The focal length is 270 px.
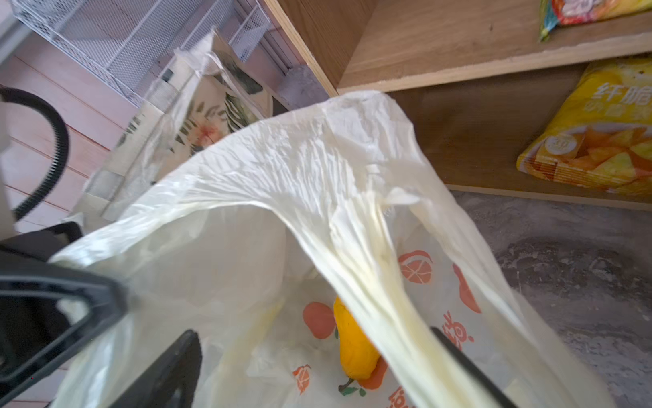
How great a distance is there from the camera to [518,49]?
0.164 metres

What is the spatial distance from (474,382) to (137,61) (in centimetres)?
62.9

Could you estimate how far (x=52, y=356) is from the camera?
0.371 feet

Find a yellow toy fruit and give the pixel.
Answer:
[354, 345]

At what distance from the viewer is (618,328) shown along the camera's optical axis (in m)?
0.219

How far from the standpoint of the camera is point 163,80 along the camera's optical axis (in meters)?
0.387

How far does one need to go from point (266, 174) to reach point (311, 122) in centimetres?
3.8

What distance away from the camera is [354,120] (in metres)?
0.134

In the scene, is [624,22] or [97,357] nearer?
[97,357]

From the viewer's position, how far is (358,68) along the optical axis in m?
0.247

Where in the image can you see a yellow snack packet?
(629, 137)

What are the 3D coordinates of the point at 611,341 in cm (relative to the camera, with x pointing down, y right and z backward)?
(9.4, 20.8, -21.8)

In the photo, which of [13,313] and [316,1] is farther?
[316,1]

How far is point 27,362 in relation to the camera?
110 mm

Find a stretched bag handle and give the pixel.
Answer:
(379,287)

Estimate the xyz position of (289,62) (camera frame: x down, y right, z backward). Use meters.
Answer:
(-0.389, -0.109, -0.763)

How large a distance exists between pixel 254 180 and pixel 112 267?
0.074 m

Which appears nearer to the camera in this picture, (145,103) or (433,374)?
(433,374)

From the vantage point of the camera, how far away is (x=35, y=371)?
0.370 feet

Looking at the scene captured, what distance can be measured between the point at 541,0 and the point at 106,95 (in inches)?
27.34
